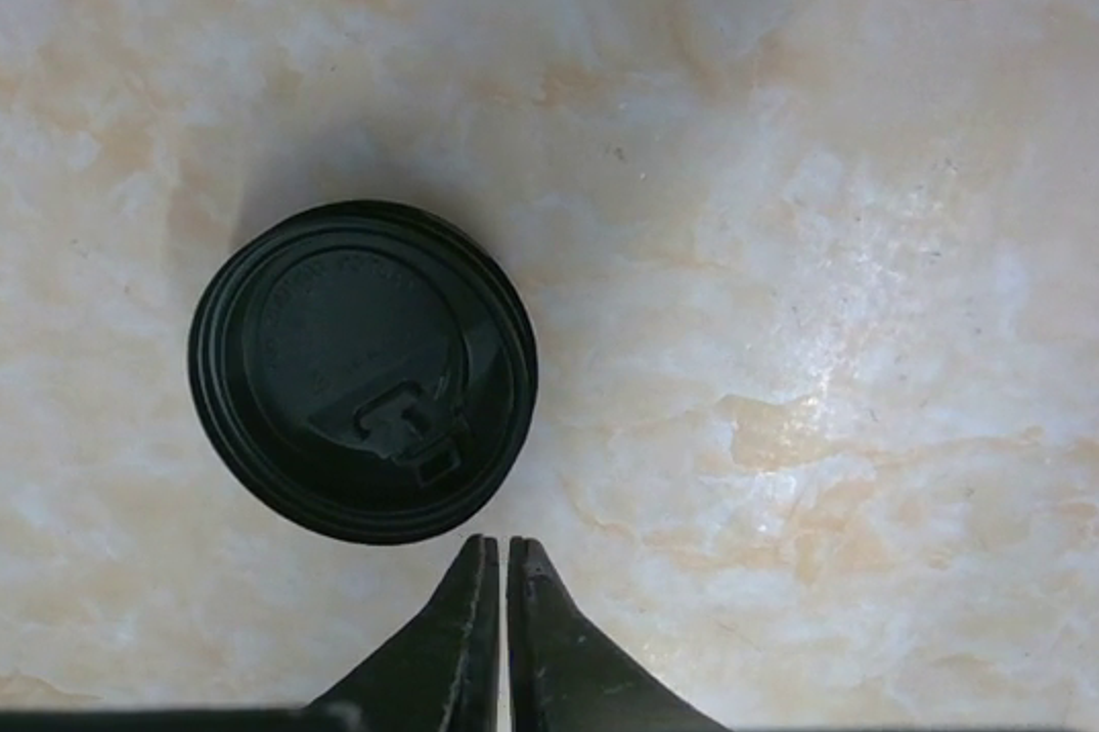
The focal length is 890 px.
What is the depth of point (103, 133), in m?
0.25
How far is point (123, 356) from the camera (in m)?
0.28
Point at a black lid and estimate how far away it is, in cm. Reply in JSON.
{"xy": [359, 340], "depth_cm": 24.1}
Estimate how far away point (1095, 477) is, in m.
0.28
